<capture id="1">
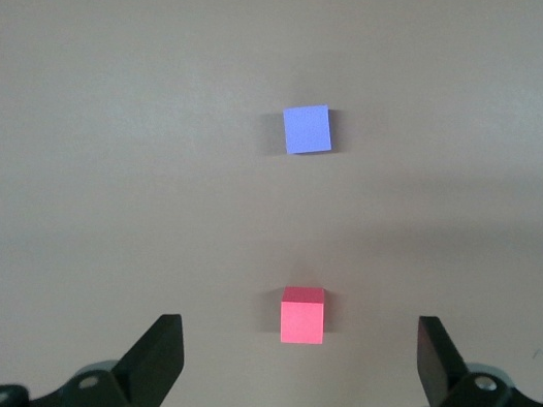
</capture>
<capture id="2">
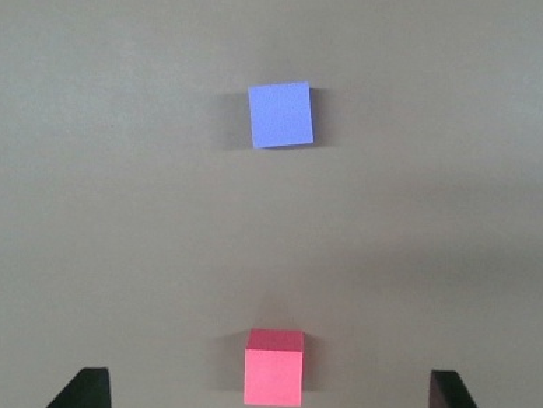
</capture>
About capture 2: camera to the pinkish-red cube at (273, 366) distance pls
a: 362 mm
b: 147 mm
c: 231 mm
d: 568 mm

d

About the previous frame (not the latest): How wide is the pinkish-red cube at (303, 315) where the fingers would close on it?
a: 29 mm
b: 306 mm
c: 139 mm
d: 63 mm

d

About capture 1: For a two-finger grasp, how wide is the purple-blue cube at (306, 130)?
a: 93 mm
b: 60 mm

b

